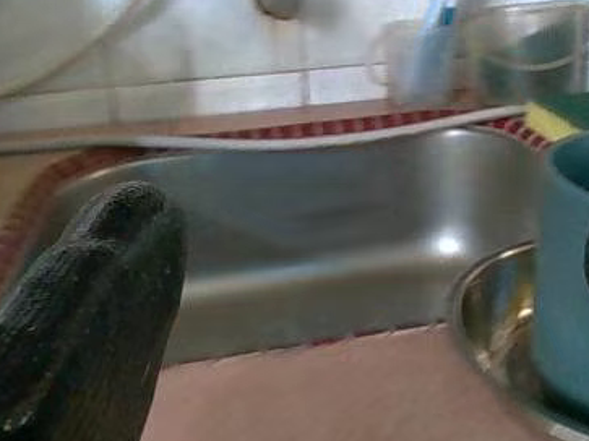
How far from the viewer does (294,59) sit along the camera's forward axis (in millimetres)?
652

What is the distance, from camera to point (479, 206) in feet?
2.012

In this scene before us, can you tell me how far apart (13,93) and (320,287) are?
13.51 inches

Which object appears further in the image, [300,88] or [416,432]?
[300,88]

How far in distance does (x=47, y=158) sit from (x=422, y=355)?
0.405 meters

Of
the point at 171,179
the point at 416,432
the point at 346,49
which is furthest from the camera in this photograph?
the point at 346,49

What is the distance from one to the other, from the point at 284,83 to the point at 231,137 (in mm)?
99

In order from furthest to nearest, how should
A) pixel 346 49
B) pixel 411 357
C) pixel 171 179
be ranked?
pixel 346 49 → pixel 171 179 → pixel 411 357

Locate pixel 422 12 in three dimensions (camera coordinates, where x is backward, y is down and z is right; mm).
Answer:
(-650, -214, 131)

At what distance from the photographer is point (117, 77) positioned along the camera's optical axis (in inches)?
24.95

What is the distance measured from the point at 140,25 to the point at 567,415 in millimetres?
529

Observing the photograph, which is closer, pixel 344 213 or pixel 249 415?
pixel 249 415

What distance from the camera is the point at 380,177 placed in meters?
0.618

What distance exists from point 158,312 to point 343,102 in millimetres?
602

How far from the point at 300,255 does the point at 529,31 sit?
0.298 meters

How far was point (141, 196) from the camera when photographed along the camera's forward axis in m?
0.095

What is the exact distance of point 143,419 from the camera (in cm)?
9.0

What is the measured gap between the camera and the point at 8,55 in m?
0.611

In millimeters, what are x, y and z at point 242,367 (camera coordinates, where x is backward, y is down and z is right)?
(-285, 62, -22)

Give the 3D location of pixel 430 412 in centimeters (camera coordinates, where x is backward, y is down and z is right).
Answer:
(-24.8, 7.2, 5.1)

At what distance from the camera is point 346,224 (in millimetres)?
638

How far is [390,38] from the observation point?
614 mm

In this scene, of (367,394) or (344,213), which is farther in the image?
(344,213)
